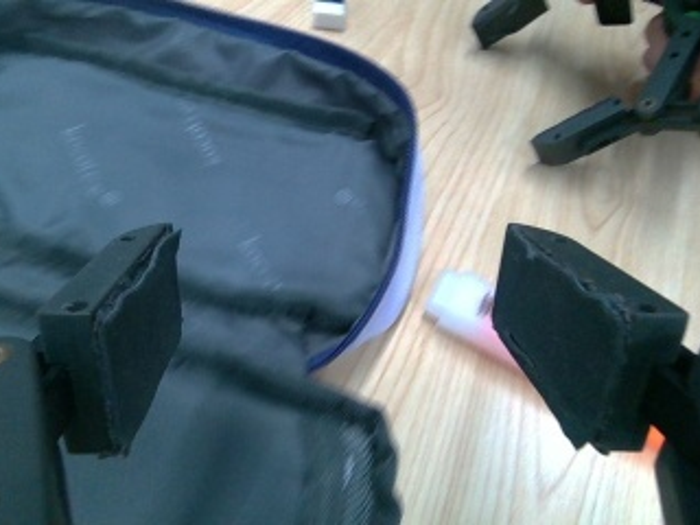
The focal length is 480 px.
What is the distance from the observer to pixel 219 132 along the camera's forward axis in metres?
0.21

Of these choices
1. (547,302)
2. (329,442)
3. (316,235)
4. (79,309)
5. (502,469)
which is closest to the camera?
(79,309)

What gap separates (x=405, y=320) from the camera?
0.19 metres

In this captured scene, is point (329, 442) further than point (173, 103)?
No

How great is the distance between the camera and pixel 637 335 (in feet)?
0.24

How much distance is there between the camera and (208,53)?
0.709 feet

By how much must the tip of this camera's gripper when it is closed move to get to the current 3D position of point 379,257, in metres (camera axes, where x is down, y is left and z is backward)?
(-0.004, -0.012, -0.083)

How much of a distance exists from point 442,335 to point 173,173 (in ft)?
0.42

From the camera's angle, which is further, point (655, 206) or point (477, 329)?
point (655, 206)

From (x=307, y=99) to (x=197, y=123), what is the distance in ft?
0.17

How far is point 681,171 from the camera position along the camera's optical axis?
0.27 metres

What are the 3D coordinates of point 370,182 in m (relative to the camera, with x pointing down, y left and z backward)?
(-0.035, -0.009, -0.209)

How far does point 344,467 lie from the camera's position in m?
0.14

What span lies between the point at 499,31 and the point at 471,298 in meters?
0.18

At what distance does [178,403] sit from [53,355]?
69 mm

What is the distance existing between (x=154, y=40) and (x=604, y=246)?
0.758ft

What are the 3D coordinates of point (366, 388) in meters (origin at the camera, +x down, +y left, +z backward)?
(0.046, -0.006, -0.175)

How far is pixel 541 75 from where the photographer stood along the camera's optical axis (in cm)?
29.3

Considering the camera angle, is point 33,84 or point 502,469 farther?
point 33,84

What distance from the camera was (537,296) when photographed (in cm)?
9.5

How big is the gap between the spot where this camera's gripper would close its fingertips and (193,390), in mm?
61

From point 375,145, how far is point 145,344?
0.16m

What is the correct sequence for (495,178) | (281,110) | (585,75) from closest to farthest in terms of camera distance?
(281,110)
(495,178)
(585,75)

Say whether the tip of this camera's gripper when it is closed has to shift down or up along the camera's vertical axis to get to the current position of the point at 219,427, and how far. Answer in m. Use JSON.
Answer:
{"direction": "down", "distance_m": 0.045}

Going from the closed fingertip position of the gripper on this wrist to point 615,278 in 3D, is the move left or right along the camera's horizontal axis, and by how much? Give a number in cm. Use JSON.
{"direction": "right", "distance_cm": 4.5}

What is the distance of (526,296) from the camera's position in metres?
0.10

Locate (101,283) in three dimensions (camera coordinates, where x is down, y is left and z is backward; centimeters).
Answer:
(0.3, 4.2, -7.6)
